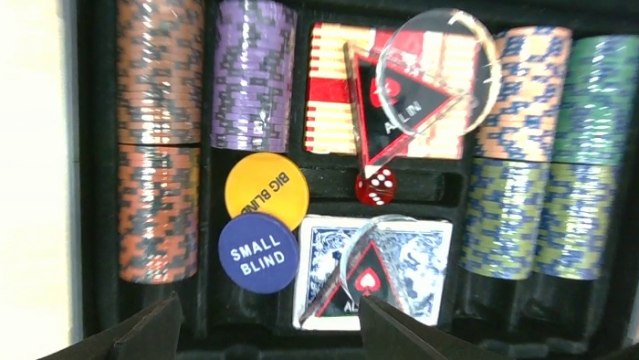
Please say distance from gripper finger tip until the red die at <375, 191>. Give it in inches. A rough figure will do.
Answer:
Approximately 4 inches.
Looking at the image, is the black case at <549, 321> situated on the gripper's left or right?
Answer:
Right!
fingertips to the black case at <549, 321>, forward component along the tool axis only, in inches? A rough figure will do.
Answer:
2 inches from the fingertips.
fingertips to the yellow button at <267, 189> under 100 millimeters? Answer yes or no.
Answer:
yes
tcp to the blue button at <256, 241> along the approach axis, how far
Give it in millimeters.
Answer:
Roughly 64 millimeters ahead of the tips.
